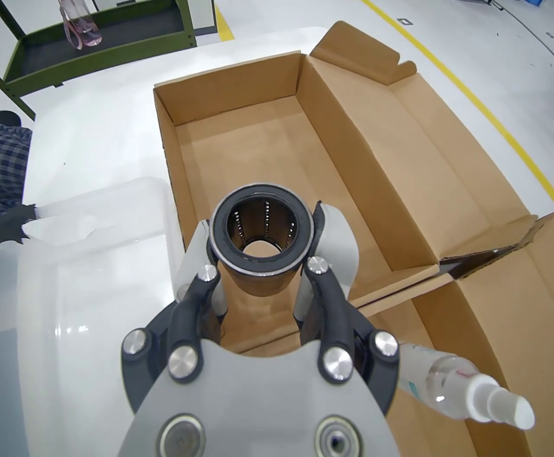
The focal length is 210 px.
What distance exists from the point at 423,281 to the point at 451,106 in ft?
5.501

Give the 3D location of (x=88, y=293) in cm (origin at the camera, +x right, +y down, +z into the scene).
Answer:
(-21.2, 8.4, 23.7)

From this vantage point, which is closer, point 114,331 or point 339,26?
point 114,331

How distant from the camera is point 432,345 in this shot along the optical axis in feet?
0.688

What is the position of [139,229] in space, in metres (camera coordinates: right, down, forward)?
(-0.149, 0.009, 0.239)

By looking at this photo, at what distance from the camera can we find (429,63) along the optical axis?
1.391m

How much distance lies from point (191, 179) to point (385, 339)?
27.9 cm

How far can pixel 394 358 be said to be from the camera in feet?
0.206

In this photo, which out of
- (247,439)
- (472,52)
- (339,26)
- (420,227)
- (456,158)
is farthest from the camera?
(472,52)

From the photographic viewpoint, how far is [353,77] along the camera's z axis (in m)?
0.312

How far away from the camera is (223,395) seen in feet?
0.168

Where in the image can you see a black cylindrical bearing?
(260,283)

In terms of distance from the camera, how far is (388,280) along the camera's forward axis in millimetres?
195

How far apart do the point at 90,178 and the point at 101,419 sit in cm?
29.8

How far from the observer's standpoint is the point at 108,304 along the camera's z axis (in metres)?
0.233

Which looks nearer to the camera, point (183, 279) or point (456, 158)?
point (183, 279)

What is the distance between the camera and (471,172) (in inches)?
11.85

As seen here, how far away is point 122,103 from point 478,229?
1.898ft
